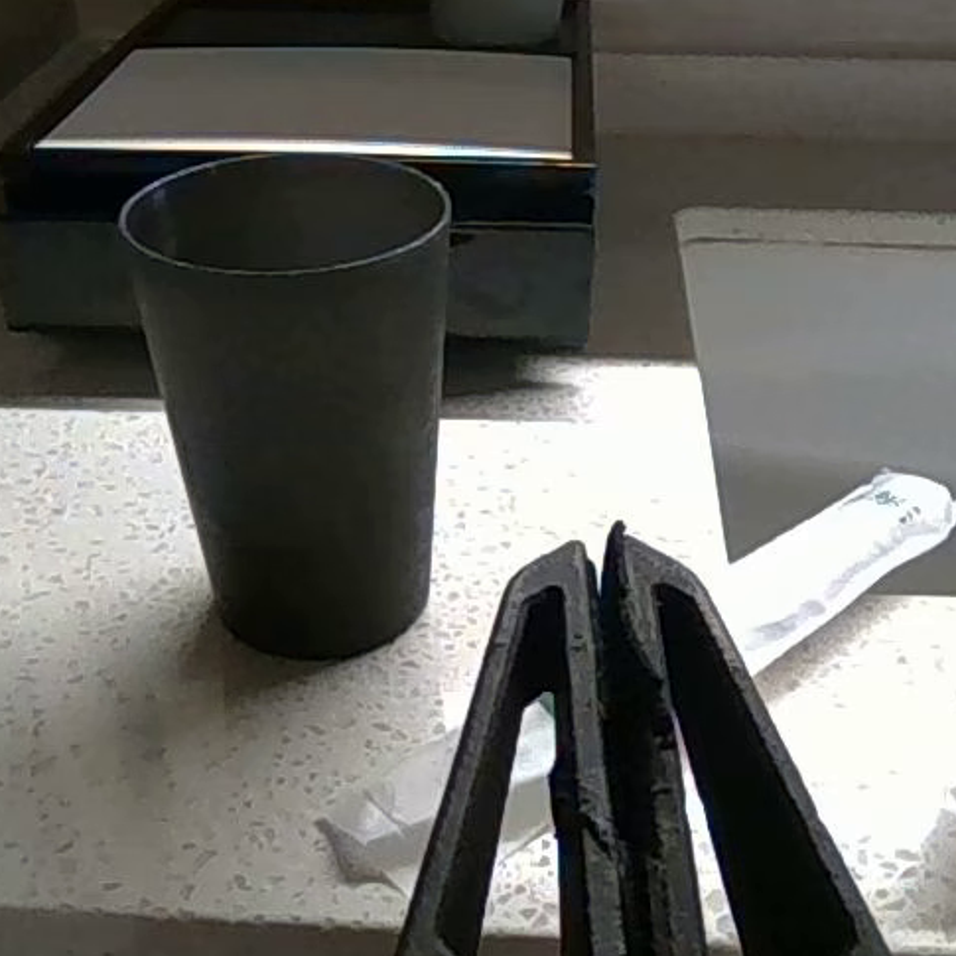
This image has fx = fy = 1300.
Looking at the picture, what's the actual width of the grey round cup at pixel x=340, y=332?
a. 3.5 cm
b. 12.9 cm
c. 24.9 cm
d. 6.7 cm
d

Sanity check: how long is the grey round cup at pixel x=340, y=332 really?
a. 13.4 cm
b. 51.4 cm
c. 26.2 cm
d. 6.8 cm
a

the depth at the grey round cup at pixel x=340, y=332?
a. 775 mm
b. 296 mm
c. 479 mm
b

